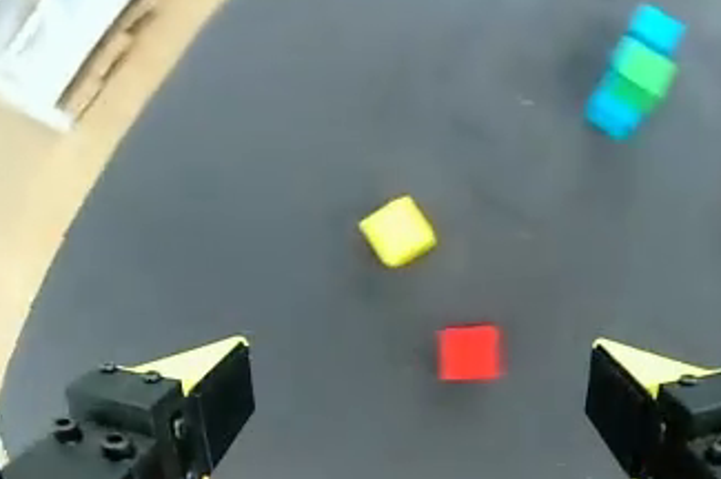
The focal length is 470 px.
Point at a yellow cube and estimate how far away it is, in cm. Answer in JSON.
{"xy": [398, 229], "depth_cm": 28.0}
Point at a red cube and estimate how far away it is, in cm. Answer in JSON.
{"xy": [464, 349], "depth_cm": 25.5}
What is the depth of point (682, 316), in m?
0.269
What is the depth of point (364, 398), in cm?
27.8
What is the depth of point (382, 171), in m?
0.322
